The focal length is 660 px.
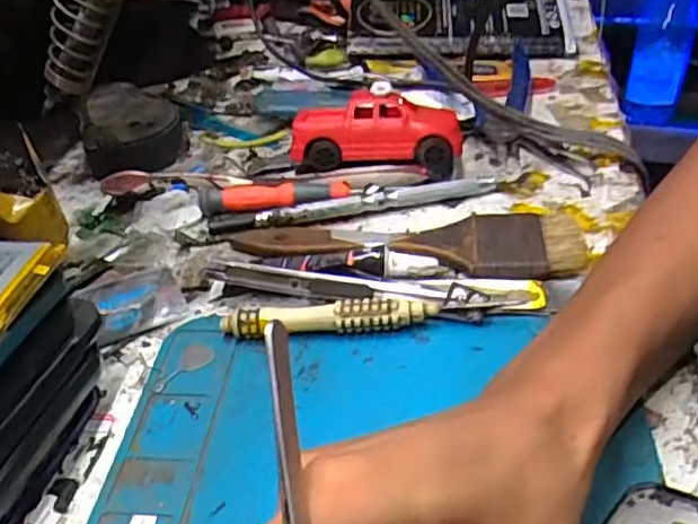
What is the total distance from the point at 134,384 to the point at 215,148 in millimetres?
204

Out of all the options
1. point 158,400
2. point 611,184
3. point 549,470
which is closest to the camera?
point 549,470

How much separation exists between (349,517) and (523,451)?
0.182ft

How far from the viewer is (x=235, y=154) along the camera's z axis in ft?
1.428

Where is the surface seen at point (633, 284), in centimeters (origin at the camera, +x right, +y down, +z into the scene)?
(9.7, 0.8, 22.6)

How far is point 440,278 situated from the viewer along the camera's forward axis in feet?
1.015

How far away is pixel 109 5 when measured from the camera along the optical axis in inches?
14.34

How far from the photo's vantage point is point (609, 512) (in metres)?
0.211

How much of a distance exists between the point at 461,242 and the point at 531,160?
9.8 cm

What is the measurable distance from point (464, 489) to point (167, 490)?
0.411 feet

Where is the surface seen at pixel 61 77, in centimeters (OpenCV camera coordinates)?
(-15.6, -9.8, 37.4)

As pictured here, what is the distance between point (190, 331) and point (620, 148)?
0.264 meters

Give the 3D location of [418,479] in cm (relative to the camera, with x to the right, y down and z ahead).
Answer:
(1.7, 5.3, 15.5)

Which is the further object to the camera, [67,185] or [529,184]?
[67,185]

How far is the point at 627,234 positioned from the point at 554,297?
0.147 ft

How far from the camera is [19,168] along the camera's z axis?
0.349 meters

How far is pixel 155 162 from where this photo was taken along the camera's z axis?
420mm

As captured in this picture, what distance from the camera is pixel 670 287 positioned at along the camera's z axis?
225 millimetres

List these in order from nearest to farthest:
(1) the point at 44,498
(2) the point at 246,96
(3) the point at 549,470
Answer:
(3) the point at 549,470 → (1) the point at 44,498 → (2) the point at 246,96

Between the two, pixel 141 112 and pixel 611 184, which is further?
pixel 141 112

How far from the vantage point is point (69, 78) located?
376 millimetres

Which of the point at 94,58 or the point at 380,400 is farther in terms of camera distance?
the point at 94,58

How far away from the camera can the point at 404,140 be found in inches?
14.66
